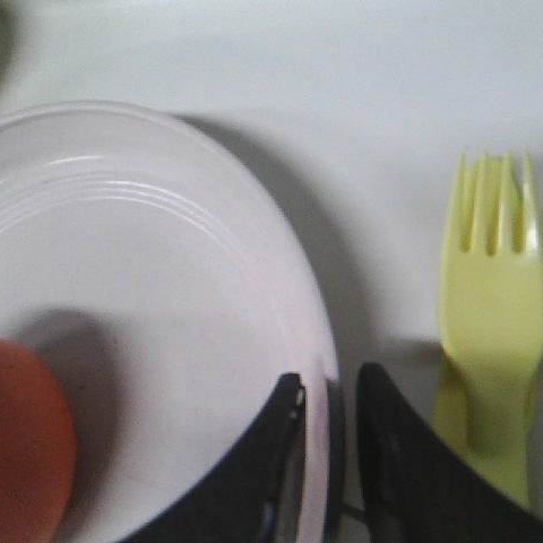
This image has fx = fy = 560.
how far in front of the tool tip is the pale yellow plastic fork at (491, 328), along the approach Something like 15 mm.
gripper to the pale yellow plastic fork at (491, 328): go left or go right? Going by the photo, right.
